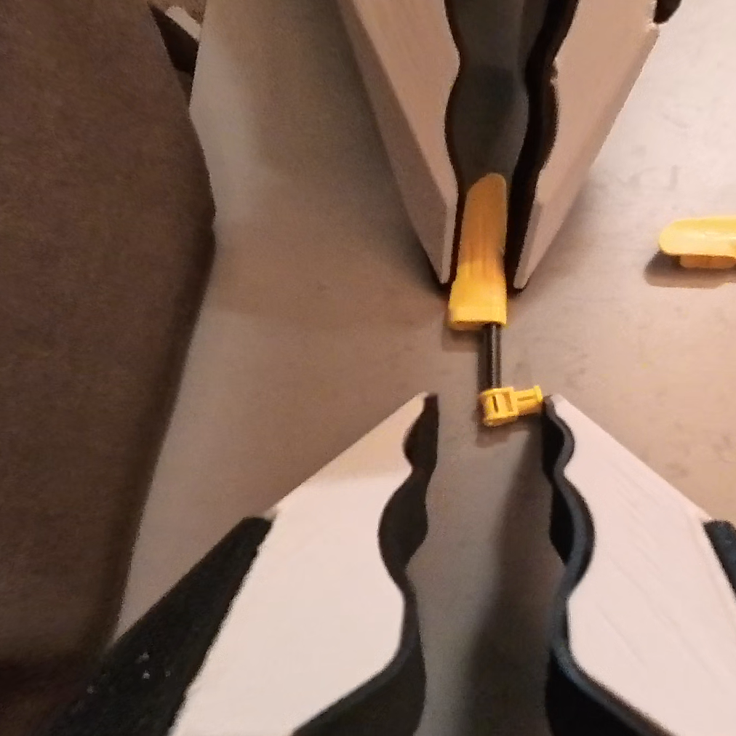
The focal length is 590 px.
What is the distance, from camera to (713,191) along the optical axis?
0.159m

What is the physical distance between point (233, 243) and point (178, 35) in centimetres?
12.2

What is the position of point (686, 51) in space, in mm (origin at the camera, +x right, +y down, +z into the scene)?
(97, -93, 175)

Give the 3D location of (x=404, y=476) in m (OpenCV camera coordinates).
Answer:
(0.008, 0.020, 0.103)

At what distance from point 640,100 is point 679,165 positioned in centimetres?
2.4

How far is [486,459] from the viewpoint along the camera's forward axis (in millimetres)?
148

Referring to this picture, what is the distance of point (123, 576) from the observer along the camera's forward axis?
0.158 meters

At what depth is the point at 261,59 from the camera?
20.4 cm

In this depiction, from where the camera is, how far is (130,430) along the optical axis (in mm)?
162

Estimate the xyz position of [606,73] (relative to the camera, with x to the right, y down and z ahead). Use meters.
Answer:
(0.054, -0.063, 0.132)

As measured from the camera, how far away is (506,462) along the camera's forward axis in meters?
0.146

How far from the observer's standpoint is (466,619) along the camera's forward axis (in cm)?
13.6

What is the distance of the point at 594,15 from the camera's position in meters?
0.128

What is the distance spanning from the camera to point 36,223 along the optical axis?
15.7 centimetres
